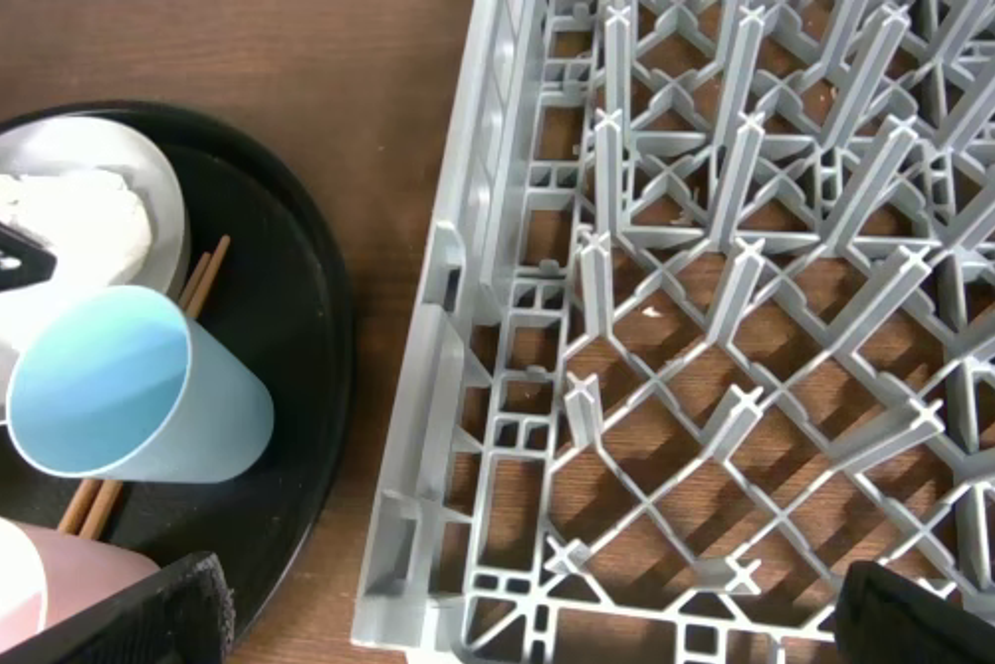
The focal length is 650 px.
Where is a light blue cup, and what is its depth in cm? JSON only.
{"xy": [135, 403], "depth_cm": 29.1}
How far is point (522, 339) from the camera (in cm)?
31.3
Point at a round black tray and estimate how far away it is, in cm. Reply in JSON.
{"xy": [278, 316], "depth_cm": 34.0}
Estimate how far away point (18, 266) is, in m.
0.323
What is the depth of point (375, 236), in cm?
35.3
